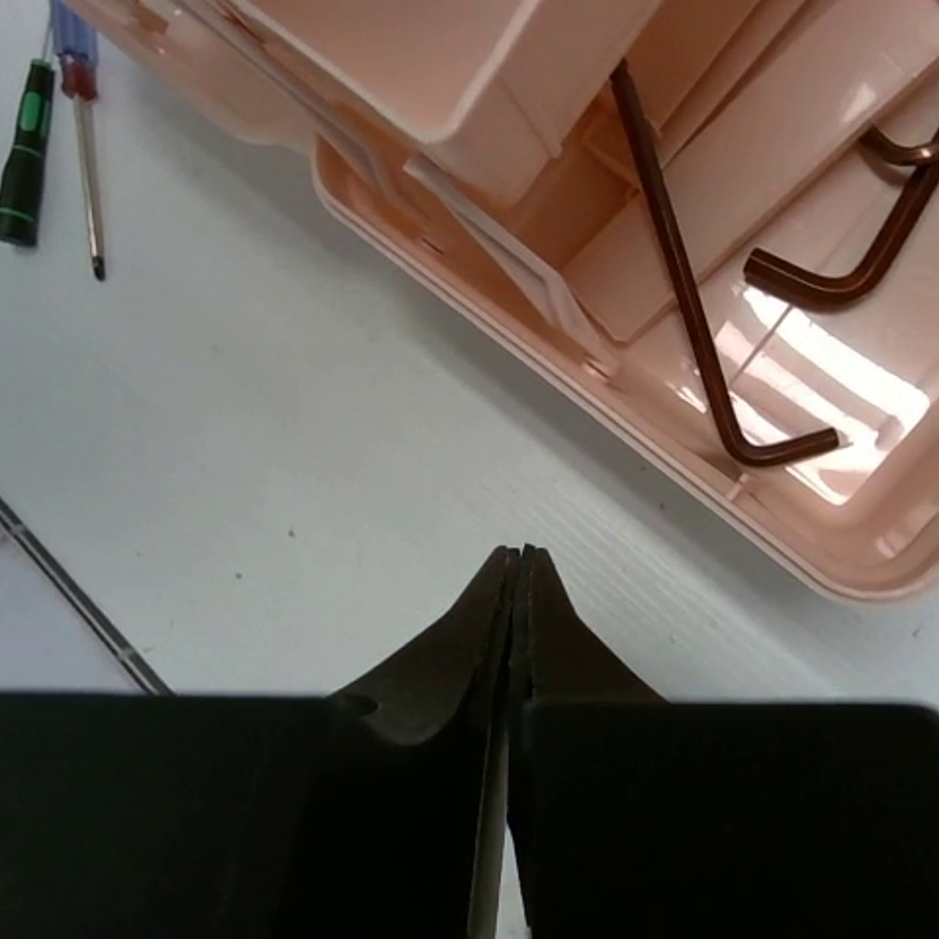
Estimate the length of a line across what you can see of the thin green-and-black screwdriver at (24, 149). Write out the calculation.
True size: about 10.0 cm
Edge pixels: (11, 243), (38, 59)
Size in the image = sqrt((38 - 11)^2 + (243 - 59)^2) = 186 px
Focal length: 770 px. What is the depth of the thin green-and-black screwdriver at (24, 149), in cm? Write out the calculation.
Distance = focal length * true size / size in the image = 770 * 10.0 / 186 = 41.4 cm
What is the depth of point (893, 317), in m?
0.28
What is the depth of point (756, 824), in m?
0.03
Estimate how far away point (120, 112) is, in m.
0.40
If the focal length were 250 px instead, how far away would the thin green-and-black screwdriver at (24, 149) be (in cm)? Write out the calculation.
Distance = focal length * true size / size in the image = 250 * 10.0 / 186 = 13.4 cm
